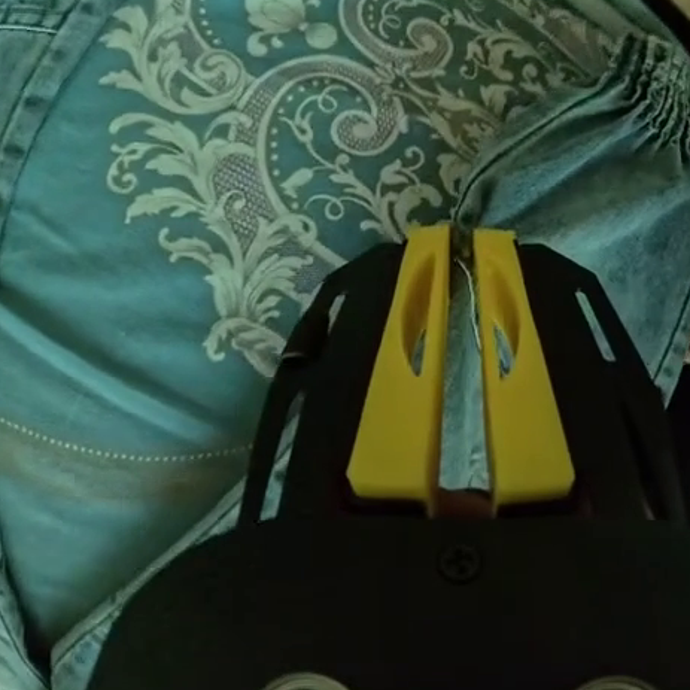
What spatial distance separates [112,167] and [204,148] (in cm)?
5.9

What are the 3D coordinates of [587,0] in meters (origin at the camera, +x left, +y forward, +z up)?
(-0.204, 0.243, 0.304)

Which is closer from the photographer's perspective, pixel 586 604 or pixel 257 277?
pixel 586 604

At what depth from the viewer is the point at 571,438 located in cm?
6.6

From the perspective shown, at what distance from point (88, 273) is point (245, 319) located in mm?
99

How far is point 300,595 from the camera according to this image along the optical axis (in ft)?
0.181

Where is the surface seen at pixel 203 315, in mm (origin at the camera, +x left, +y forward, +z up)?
(84, 249, 15)

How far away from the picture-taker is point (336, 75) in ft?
0.780

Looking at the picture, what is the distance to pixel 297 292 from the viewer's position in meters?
0.256

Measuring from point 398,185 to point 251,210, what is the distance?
0.316 ft

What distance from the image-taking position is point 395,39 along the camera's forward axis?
0.239 meters

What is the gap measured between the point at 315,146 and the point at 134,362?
17.1cm

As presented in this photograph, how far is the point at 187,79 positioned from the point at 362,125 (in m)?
0.118

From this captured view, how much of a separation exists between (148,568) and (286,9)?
1.246 feet

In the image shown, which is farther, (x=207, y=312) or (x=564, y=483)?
(x=207, y=312)

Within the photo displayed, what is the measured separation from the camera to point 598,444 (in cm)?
6.4

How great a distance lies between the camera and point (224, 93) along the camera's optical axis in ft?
0.743

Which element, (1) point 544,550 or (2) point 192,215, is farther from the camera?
(2) point 192,215

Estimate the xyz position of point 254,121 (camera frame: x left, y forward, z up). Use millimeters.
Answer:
(62, 234, 131)

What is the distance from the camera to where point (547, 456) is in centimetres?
6.6

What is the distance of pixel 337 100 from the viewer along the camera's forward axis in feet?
0.792
